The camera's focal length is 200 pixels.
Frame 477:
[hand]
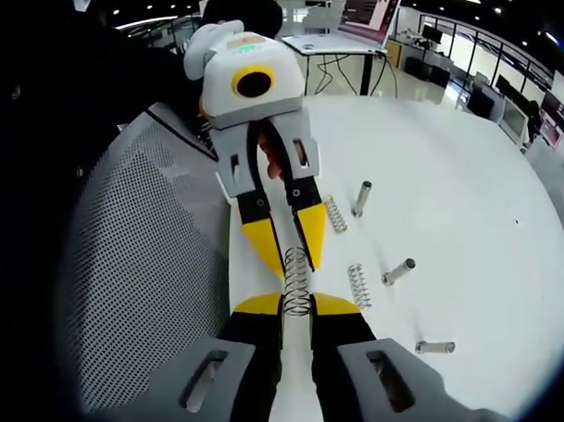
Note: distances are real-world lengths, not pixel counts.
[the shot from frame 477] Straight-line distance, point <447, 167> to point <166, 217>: 49.7 centimetres.
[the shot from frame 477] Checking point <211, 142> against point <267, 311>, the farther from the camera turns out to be point <211, 142>.
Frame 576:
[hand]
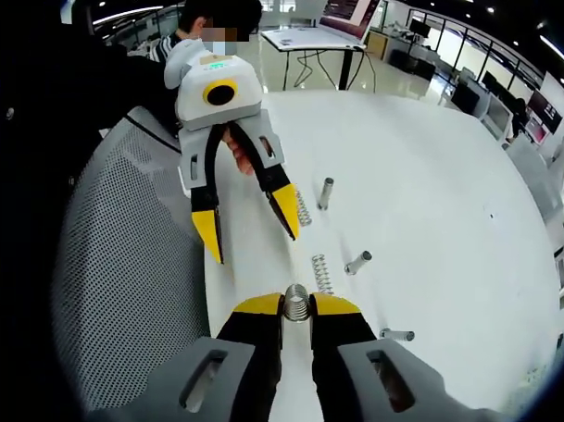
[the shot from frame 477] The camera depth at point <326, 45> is 39.4 centimetres.
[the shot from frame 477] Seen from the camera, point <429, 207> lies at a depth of 24.6 centimetres.
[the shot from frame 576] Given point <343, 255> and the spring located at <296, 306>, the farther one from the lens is point <343, 255>.
